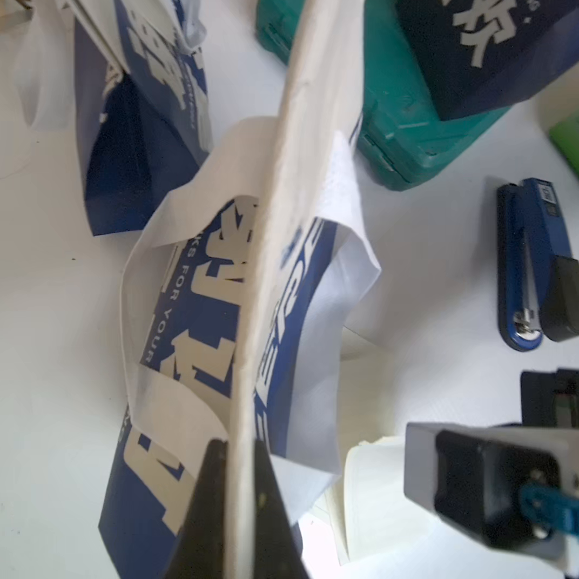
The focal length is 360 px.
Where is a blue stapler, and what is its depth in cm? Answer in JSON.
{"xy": [542, 294], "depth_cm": 30.8}
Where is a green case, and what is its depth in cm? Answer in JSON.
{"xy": [409, 143], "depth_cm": 32.0}
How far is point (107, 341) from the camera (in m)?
0.299
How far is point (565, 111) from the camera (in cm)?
42.3
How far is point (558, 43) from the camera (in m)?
0.247
